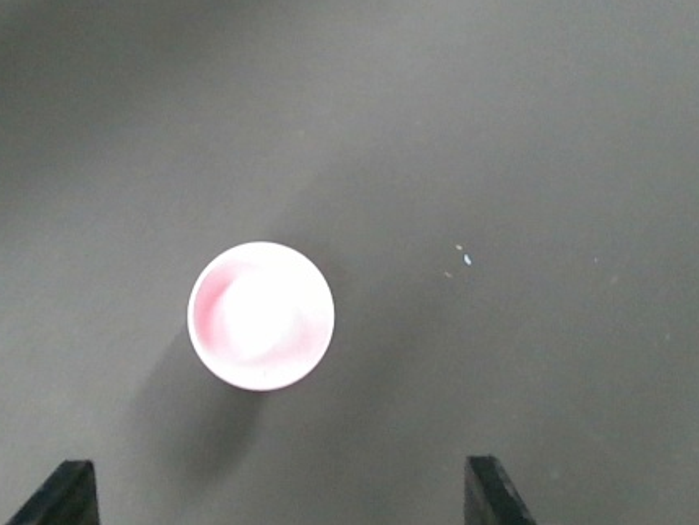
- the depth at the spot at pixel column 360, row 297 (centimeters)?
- 43.0 centimeters
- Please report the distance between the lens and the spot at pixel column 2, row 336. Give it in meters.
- 0.356 meters
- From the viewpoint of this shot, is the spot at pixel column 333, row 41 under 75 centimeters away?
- yep
